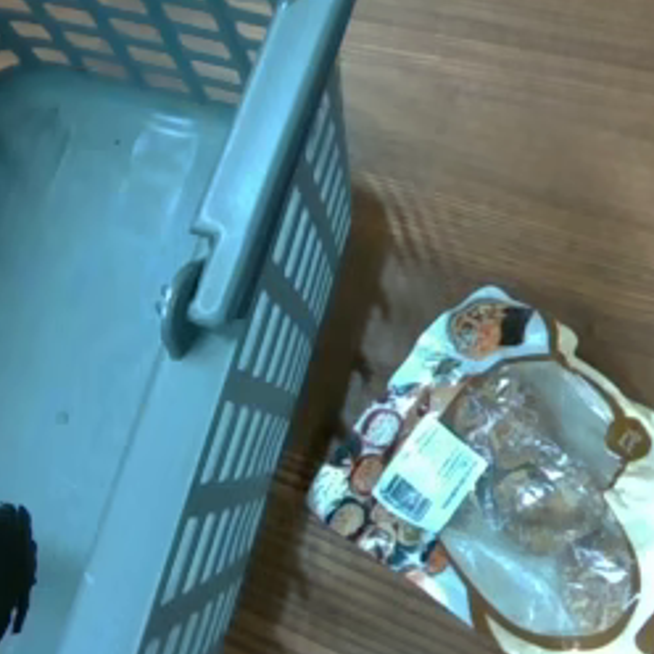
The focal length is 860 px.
To switch this shot from landscape to portrait, suppose you rotate it a quarter turn to the left, counterclockwise. Would the snack pouch @ x=626, y=544 then sit above or below the label @ x=431, y=473? Answer in JSON. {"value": "above"}
Pushing the label @ x=431, y=473 away from the snack pouch @ x=626, y=544: left or right, camera view? Answer in JSON. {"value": "left"}
